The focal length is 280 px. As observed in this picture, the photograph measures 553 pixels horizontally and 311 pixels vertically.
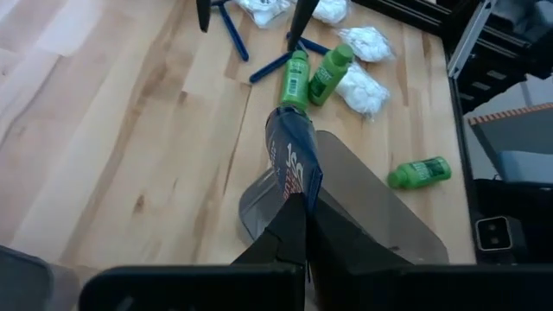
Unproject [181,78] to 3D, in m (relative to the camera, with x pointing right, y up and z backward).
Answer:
(-0.130, 0.106, -0.370)

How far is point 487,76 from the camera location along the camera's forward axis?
2.113 ft

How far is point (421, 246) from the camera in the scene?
0.300m

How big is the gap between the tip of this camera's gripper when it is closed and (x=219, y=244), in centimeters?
22.0

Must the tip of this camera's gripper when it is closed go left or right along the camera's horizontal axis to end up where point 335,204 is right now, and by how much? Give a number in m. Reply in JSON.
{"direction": "right", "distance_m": 0.063}

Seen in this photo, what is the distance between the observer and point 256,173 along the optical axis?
0.348 meters

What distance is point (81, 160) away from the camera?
11.63 inches

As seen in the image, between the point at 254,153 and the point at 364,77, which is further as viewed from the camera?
the point at 364,77

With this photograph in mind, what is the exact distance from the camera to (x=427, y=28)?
578mm

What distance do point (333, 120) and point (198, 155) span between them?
201 mm

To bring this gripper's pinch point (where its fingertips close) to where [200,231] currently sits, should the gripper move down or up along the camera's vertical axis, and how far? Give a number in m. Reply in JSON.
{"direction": "down", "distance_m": 0.060}

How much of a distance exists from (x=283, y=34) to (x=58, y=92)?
12.66 inches

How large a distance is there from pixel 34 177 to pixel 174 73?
19.3 centimetres

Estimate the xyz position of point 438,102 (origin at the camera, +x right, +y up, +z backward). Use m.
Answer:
(0.289, 0.101, -0.503)

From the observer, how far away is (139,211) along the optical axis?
29.2 centimetres

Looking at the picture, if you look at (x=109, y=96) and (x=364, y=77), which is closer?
(x=109, y=96)

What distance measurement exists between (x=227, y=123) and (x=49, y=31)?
0.245 metres

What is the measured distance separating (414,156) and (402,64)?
7.49 inches

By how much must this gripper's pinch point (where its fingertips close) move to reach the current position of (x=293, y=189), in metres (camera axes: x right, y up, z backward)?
(-0.004, 0.006, -0.006)

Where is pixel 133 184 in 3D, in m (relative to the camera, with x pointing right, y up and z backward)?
(-0.157, -0.029, -0.301)

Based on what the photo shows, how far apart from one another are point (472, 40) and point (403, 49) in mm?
130

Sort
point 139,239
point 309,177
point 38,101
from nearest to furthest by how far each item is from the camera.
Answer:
1. point 309,177
2. point 139,239
3. point 38,101

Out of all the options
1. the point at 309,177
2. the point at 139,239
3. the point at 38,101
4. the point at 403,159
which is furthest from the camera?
the point at 403,159

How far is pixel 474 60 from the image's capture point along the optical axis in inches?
24.24

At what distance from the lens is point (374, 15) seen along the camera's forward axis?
21.59 inches

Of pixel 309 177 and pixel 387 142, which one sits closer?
pixel 309 177

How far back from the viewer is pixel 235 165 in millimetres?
344
